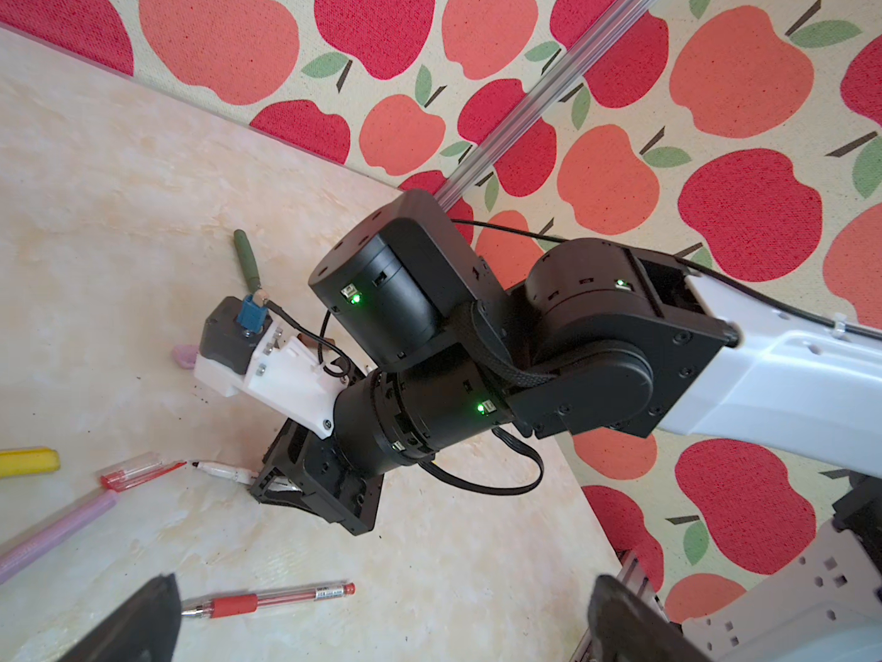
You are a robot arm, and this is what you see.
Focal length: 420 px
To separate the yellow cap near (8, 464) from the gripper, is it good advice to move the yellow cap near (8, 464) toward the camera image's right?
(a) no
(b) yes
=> a
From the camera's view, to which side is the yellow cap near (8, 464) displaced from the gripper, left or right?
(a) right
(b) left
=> b
